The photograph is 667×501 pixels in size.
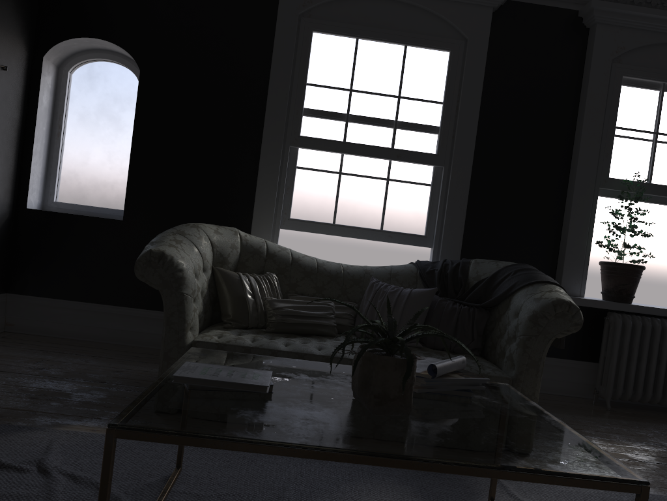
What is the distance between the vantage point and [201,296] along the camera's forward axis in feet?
12.7

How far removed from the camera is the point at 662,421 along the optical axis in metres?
4.76

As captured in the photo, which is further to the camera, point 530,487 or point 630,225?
point 630,225

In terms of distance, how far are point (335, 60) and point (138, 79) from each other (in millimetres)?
1840

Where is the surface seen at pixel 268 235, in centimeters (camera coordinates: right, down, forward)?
(-56, -23, 499)

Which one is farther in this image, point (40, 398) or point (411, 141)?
point (411, 141)

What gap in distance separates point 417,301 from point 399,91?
199 cm

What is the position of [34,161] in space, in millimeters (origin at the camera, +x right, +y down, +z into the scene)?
(-2615, -878, 5045)

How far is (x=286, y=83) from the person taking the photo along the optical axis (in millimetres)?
4950

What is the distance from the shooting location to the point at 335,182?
511 centimetres

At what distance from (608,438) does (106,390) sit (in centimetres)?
341

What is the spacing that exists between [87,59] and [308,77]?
2067mm

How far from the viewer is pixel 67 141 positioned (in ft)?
17.5

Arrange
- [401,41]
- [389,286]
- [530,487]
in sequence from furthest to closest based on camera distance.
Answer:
[401,41] → [389,286] → [530,487]

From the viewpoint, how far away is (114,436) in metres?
1.48

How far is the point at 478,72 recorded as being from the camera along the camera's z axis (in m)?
5.03

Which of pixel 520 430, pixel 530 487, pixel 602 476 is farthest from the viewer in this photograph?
pixel 530 487

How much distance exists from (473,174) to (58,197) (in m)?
3.82

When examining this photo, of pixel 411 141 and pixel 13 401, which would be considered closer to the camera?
pixel 13 401

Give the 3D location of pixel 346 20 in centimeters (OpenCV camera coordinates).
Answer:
(12, -209, 501)

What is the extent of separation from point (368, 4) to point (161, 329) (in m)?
3.37

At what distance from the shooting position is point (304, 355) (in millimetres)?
3528

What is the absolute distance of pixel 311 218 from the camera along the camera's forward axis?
5.11m
